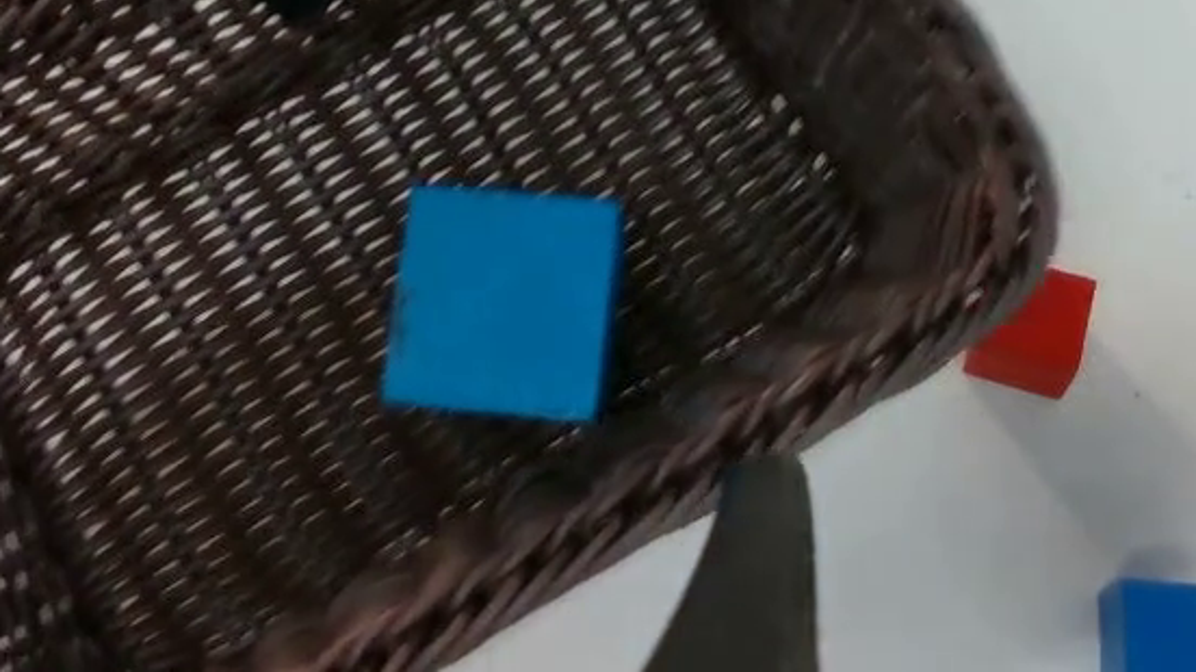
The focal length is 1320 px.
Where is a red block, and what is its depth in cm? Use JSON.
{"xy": [1038, 328], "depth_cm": 37.3}
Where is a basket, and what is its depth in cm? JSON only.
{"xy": [911, 111], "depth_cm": 33.0}
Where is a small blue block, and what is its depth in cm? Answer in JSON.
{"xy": [1171, 629], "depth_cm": 33.5}
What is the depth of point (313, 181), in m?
0.421
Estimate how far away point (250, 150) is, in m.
0.426
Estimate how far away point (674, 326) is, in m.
0.388
